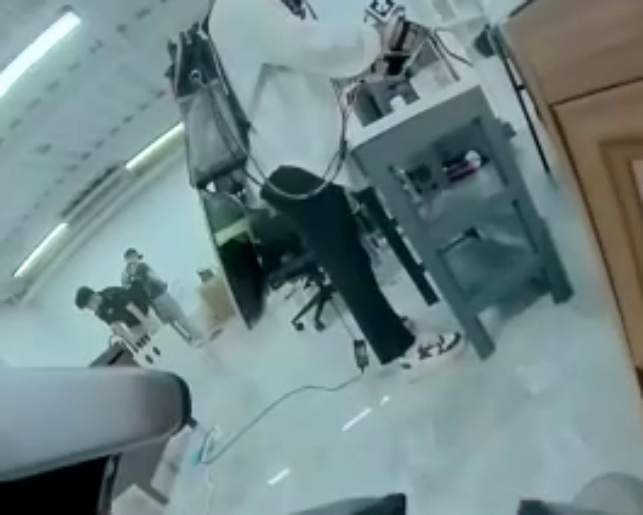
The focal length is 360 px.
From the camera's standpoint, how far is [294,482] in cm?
117.7

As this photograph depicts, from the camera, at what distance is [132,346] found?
10.880 ft

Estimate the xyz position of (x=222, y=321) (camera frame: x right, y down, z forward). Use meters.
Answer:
(-1.461, 0.894, 5.531)

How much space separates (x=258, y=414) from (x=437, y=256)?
4.517 ft

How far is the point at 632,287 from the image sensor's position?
22.8 centimetres

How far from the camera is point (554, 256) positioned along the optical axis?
0.977m

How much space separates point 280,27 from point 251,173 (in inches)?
14.10

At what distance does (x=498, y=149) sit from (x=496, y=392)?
69.7 cm

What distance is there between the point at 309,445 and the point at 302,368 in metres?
0.713

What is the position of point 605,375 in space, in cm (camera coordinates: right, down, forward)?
(66.6, 27.6, 66.1)

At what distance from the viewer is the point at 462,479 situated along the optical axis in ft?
2.380

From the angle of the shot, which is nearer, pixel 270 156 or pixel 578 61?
pixel 578 61

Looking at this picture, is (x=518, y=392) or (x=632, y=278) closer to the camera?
(x=632, y=278)

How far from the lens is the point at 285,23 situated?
0.822 metres

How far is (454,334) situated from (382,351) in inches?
10.73

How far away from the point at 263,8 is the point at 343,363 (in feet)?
4.641

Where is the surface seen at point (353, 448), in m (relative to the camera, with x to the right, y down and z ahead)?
(0.072, 0.623, 1.126)

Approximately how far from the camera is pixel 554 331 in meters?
0.920

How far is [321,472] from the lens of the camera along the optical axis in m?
1.123

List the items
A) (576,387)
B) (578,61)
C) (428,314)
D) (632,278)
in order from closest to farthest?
1. (578,61)
2. (632,278)
3. (576,387)
4. (428,314)

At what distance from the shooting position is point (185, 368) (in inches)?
148.11

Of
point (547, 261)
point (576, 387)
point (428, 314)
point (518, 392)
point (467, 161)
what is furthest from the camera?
point (467, 161)
